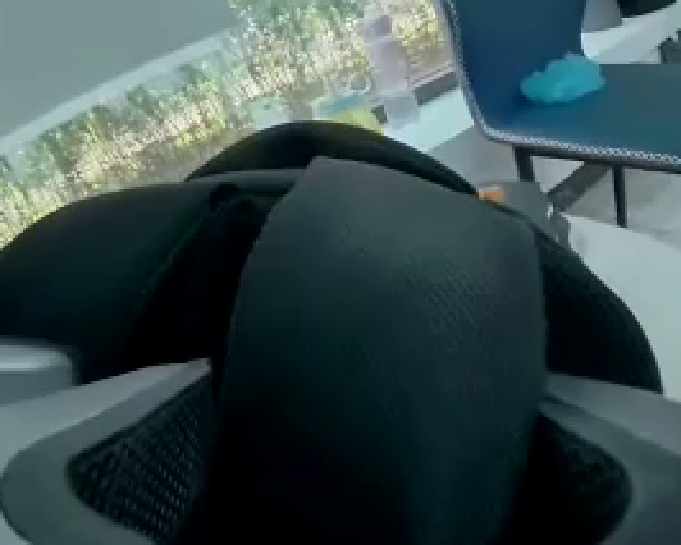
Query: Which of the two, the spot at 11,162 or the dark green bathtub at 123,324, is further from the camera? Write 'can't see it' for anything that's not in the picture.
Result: can't see it
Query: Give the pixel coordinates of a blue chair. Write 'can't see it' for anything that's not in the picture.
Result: 661,111
